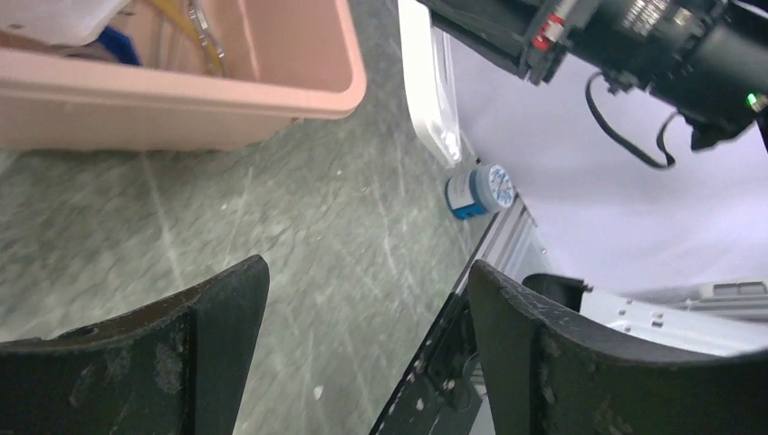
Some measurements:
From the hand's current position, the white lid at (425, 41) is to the right.
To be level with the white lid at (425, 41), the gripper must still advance 16.3 centimetres.
